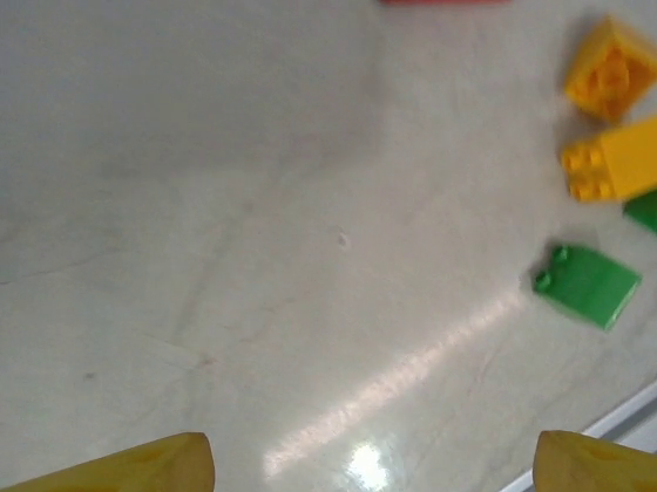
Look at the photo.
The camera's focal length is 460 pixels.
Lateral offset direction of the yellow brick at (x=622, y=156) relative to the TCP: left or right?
right
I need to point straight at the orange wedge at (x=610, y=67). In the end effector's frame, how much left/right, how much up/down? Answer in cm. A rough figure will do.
right 11 cm / up 7 cm
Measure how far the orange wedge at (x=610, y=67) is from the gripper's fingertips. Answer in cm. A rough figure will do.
22 cm
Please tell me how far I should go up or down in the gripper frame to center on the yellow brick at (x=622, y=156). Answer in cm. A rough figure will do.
up 3 cm
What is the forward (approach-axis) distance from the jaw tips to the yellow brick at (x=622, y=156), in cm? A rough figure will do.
15 cm
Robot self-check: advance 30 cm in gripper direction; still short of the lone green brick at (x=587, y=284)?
no
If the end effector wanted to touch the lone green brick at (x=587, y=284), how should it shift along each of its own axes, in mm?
right 107 mm / down 27 mm / forward 134 mm
